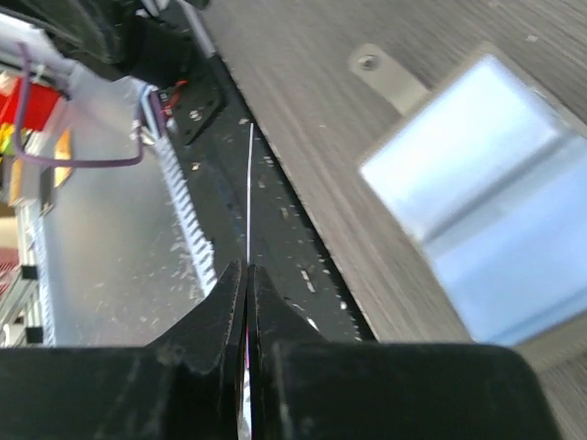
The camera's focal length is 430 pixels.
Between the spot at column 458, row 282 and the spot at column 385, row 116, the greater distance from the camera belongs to the spot at column 385, row 116.
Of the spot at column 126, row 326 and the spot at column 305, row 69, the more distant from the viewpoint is the spot at column 126, row 326.
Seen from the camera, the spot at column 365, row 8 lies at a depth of 0.32 metres.
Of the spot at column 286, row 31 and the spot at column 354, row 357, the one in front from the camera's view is the spot at column 354, row 357.
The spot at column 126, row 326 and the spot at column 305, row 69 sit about 0.34 metres from each other.
